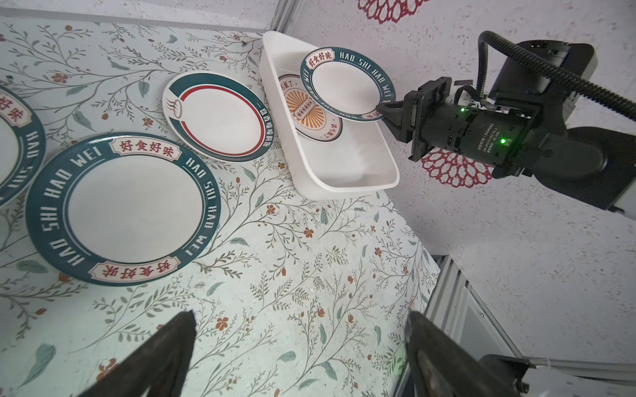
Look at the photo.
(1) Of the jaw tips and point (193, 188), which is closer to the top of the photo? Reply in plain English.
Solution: Point (193, 188) is nearer the top of the photo than the jaw tips.
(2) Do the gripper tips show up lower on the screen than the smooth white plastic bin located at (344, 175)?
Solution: Yes.
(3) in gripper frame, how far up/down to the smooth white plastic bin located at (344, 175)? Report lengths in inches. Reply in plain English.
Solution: The gripper should go 4 in down.
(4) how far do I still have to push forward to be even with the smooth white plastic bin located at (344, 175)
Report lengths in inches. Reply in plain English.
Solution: 15 in from the fingertips.
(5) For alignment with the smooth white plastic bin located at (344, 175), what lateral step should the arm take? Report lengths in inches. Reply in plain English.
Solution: Probably 3 in to the right.
